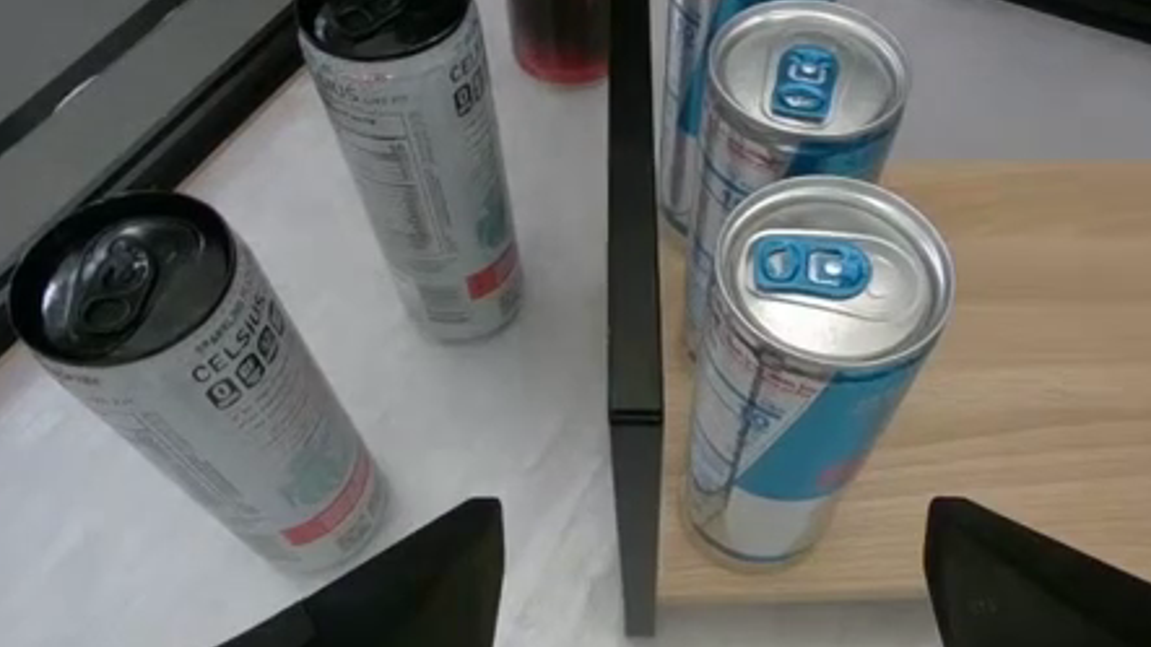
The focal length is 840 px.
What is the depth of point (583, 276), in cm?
39.9
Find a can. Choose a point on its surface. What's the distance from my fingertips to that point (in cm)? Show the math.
Where the fingertips would meet: pixel (709, 531), depth ≈ 11.0 cm
Can: pixel (151, 323), depth ≈ 20.0 cm
Ahead = object depth − fingertip depth = 20.0 − 11.0 = 9.0 cm
Right of the fingertips ≈ -12.5 cm
Down from the fingertips ≈ -3.4 cm
Straight-line distance = √(ahead² + right² + down²) = √(9.0² + (-12.5)² + (-3.4)²) = 15.8 cm
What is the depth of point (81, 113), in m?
1.632
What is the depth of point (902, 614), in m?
0.322
